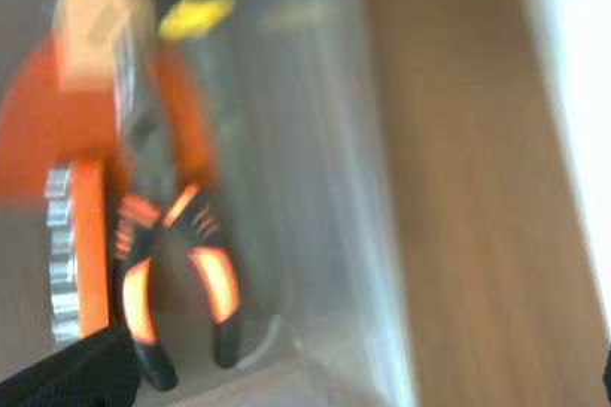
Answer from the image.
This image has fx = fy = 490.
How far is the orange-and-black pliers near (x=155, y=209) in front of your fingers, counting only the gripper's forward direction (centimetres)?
About 12.6 centimetres
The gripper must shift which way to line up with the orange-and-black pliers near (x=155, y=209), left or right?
Left
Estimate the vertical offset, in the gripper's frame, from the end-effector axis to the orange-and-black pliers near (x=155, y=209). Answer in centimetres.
3.7 centimetres down
